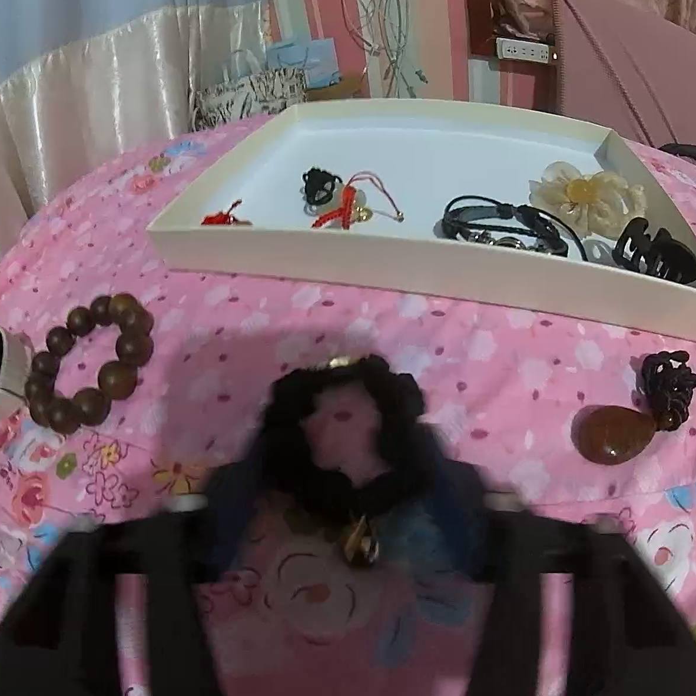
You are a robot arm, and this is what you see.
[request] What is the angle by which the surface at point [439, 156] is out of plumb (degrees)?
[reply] Approximately 87 degrees
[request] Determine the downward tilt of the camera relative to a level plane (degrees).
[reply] Approximately 50 degrees
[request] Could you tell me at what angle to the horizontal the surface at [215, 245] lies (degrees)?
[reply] Approximately 90 degrees
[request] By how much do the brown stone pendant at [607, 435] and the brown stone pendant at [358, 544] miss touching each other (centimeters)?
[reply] Approximately 7.9 centimeters
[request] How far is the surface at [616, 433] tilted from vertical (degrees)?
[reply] Approximately 87 degrees
